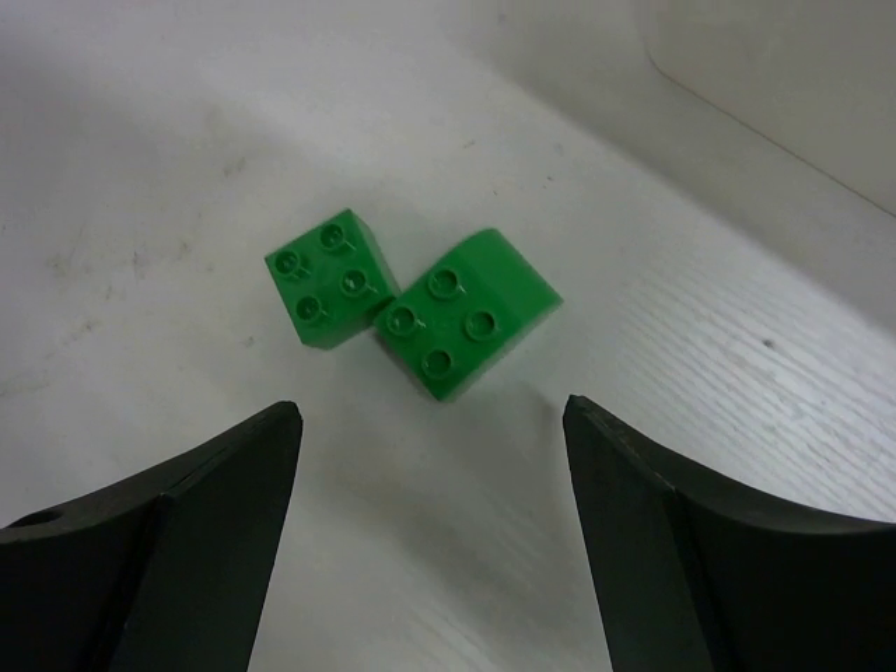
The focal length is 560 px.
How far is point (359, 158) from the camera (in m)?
0.19
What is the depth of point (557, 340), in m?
0.17
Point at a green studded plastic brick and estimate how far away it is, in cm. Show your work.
Pixel: (480, 300)
Edge pixels: (406, 364), (524, 259)
Span in pixels = sqrt((524 - 406)**2 + (364 - 259)**2) = 158 px
Actual span ~ 4.7 cm
Distance from the camera = focal length * actual span / span in pixels = 560 * 4.7 / 158 = 16.7 cm
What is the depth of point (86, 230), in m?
0.21
